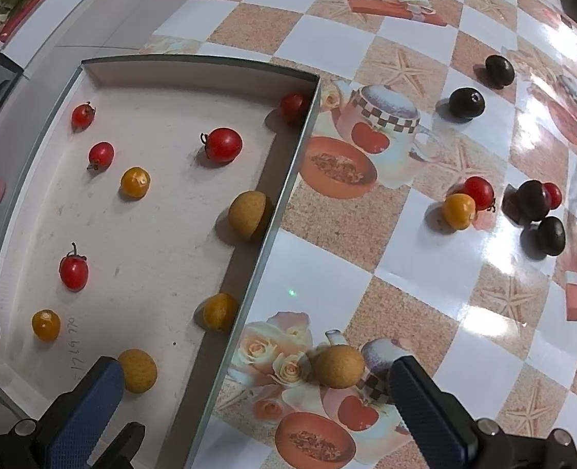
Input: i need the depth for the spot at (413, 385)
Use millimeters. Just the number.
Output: 87
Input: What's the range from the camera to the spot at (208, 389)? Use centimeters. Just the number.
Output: 17.0
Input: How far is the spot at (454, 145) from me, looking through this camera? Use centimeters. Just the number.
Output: 19.7
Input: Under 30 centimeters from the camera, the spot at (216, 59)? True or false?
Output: true
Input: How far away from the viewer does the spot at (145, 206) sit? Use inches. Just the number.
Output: 7.8
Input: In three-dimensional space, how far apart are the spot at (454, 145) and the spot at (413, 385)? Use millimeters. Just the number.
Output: 174
